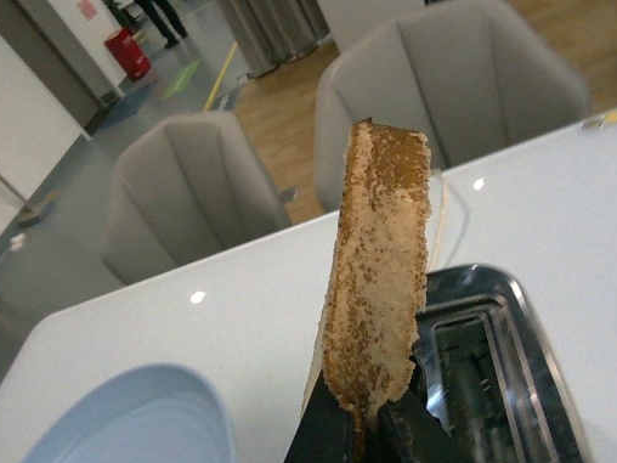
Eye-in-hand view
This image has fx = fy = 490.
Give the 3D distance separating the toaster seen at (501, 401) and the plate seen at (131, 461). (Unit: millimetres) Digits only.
236
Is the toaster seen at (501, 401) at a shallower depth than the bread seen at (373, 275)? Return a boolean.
false
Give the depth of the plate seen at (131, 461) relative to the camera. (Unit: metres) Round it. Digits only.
0.29
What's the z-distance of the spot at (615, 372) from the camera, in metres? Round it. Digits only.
0.46
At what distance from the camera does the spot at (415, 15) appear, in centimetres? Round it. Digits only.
92
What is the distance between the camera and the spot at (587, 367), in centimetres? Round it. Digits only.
47
